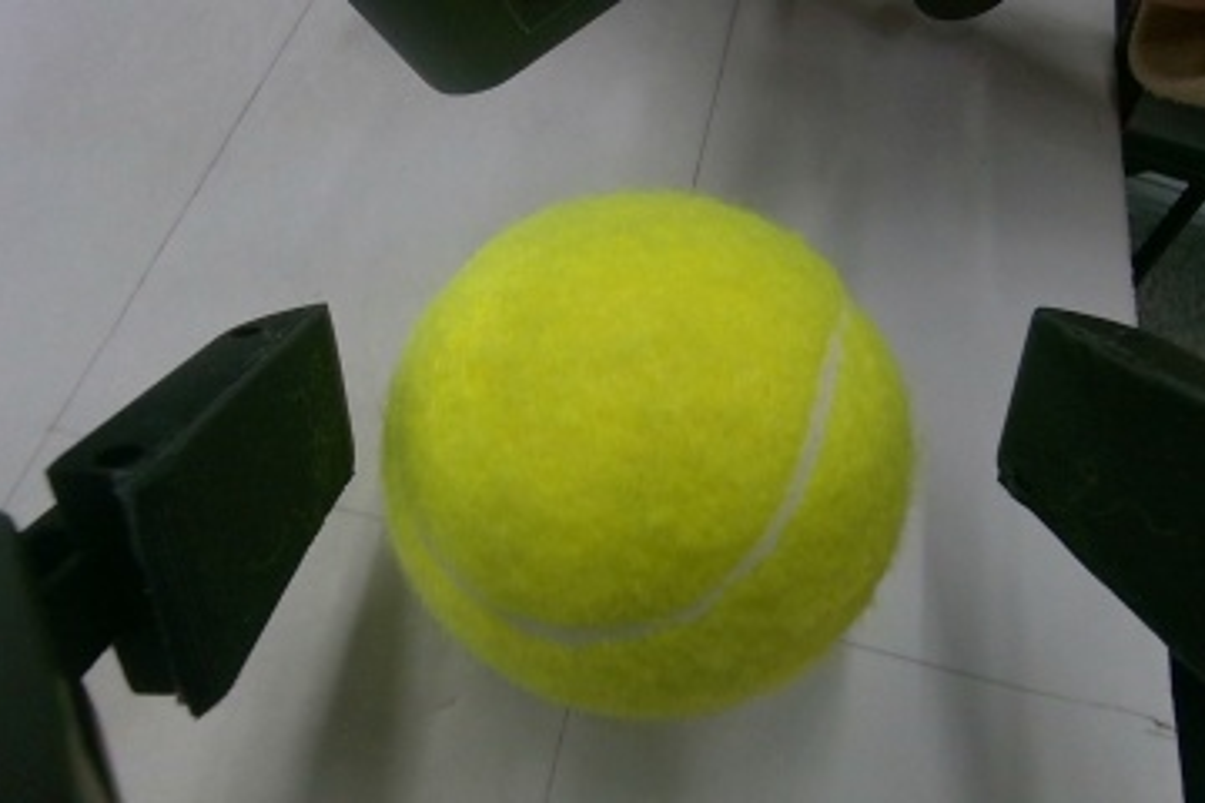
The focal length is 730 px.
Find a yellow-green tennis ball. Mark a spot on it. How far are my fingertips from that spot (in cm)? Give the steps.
Where the fingertips would meet: at (661, 370), depth ≈ 10.8 cm
Yellow-green tennis ball: at (647, 436), depth ≈ 6.8 cm
Ahead = object depth − fingertip depth = 6.8 − 10.8 = -4.0 cm
Right of the fingertips ≈ -0.3 cm
Down from the fingertips ≈ 0.8 cm
Straight-line distance = √(ahead² + right² + down²) = √((-4.0)² + (-0.3)² + 0.8²) = 4.1 cm
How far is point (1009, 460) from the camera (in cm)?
9.5
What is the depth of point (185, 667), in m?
0.058
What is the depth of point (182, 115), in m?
0.146
